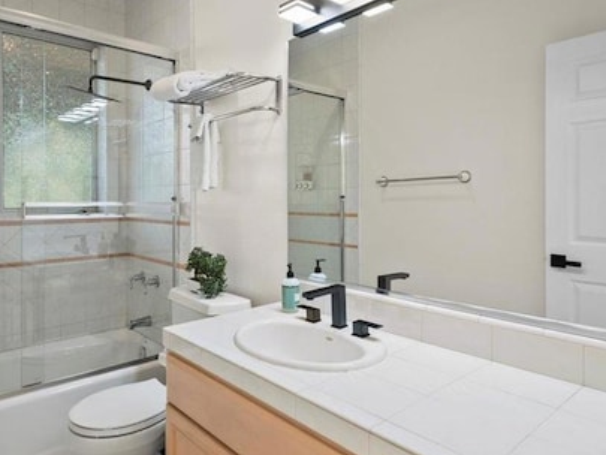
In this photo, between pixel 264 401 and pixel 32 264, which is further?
pixel 32 264

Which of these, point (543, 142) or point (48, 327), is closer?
point (543, 142)

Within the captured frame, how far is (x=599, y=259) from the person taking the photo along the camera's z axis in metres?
1.10

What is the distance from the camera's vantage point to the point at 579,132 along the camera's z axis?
3.59 ft

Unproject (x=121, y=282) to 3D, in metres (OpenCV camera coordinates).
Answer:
(-1.14, 0.34, 2.62)

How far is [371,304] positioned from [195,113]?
154 cm

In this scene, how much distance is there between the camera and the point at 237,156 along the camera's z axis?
2112 mm

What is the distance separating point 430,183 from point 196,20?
1.75m

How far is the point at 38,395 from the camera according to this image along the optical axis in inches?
78.3

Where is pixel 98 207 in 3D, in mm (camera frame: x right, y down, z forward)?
(-1266, -127, 2549)

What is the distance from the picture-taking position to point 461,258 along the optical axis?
1.32 meters

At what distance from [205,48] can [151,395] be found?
1.78 metres

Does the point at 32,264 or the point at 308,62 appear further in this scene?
the point at 32,264

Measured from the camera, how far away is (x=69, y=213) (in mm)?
2464

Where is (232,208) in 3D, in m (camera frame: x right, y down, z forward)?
(-0.36, -0.10, 2.16)

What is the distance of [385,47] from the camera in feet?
4.88

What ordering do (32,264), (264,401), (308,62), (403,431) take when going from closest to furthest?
(403,431)
(264,401)
(308,62)
(32,264)

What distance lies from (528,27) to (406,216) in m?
0.61

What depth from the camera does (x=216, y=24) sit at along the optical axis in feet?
7.28

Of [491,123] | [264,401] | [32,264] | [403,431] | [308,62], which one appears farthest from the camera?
[32,264]

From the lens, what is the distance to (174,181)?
2.55 meters

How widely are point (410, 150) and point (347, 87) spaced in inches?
14.5

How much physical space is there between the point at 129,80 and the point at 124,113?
21 cm
